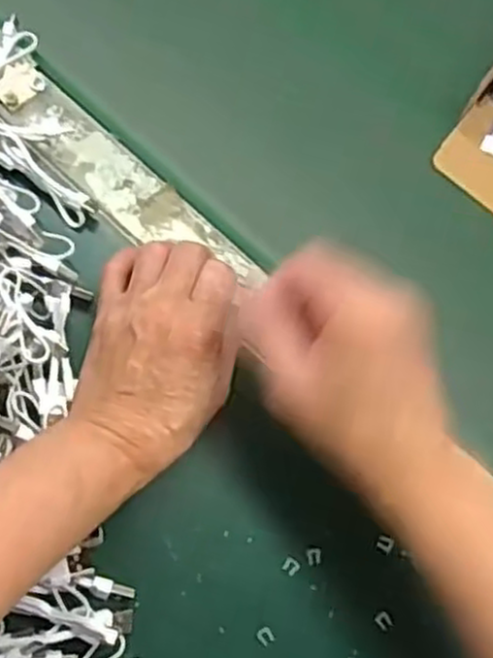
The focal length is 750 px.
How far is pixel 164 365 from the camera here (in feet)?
1.231

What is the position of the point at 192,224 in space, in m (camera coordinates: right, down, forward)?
(-0.034, -0.063, 0.449)

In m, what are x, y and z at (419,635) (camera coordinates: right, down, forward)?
(0.091, 0.164, 0.408)

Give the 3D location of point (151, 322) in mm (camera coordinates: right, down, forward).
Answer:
(-49, -3, 380)

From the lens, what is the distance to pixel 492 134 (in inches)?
19.61

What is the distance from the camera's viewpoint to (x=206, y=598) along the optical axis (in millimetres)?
397

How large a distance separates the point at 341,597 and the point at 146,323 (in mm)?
180

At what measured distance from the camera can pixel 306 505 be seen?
16.13 inches

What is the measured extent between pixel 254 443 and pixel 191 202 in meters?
0.151

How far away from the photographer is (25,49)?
45.5 cm

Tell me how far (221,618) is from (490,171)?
0.321 metres

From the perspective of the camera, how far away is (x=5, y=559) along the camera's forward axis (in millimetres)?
289

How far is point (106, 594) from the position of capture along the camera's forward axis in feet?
1.240

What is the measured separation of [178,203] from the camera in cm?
44.7

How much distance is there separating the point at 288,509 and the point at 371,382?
0.388 ft

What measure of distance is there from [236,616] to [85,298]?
0.626 feet

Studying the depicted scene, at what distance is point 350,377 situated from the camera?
12.71 inches
